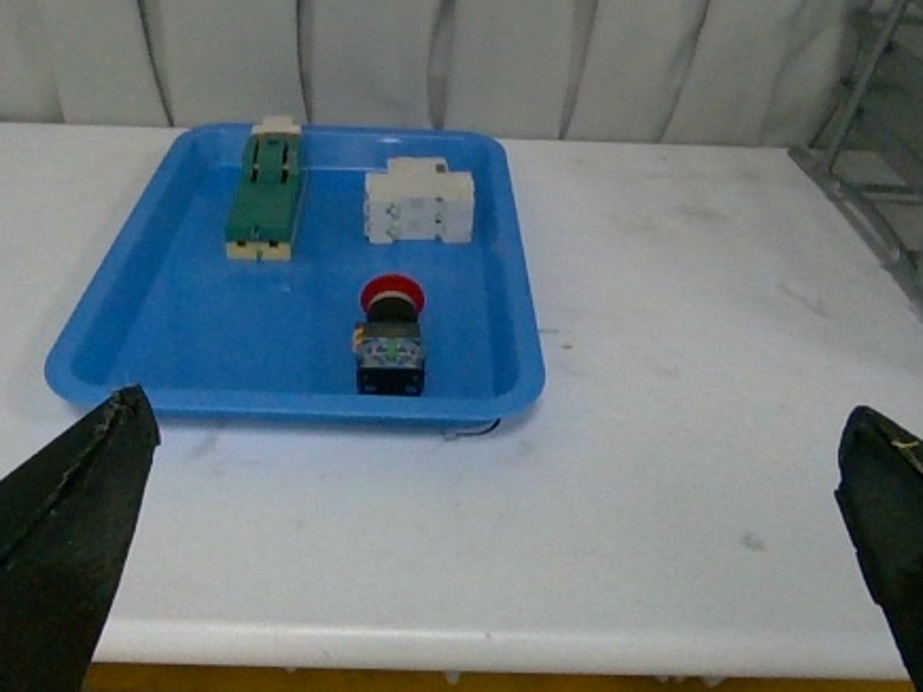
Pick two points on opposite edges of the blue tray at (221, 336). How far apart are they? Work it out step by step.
Actual size ≈ 25.9 cm
Edges: (103, 265), (527, 283)
Apparent size = √((527 - 103)² + (283 - 265)²) = 424 px
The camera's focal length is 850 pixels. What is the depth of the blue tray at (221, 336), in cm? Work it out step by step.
Distance = focal length × actual size / apparent size = 850 × 25.9 / 424 = 51.9 cm
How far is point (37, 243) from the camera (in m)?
0.59
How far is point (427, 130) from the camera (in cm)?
69.8
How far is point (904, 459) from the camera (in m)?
0.09
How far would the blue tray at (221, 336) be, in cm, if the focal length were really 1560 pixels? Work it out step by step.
Distance = focal length × actual size / apparent size = 1560 × 25.9 / 424 = 95.3 cm
